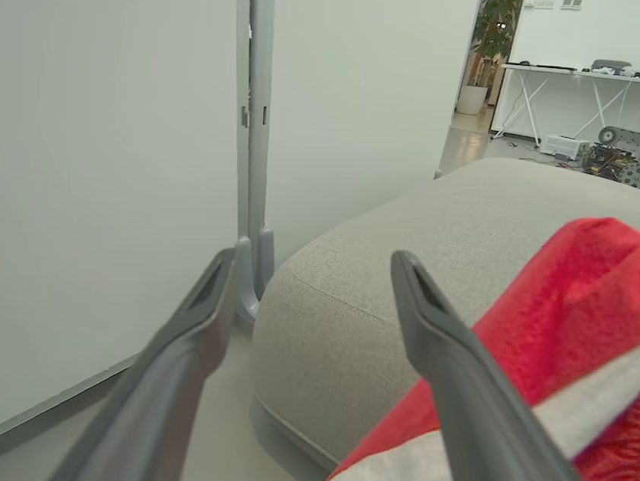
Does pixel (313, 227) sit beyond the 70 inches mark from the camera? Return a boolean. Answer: false
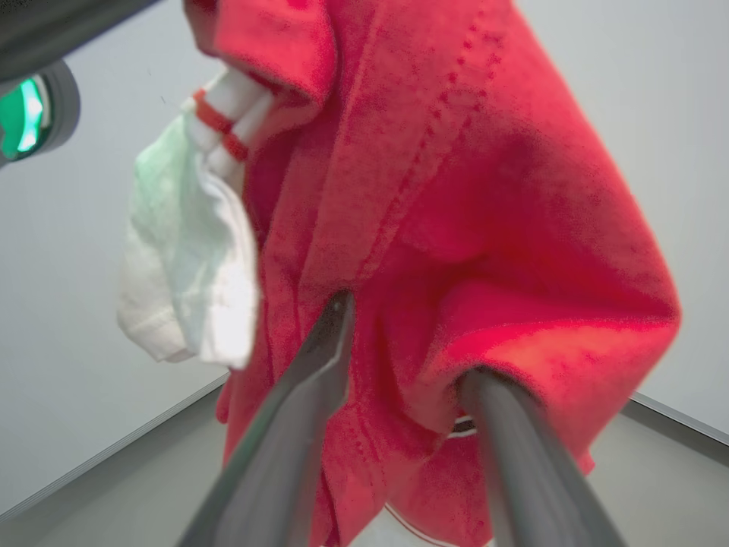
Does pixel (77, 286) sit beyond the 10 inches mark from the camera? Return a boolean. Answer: true
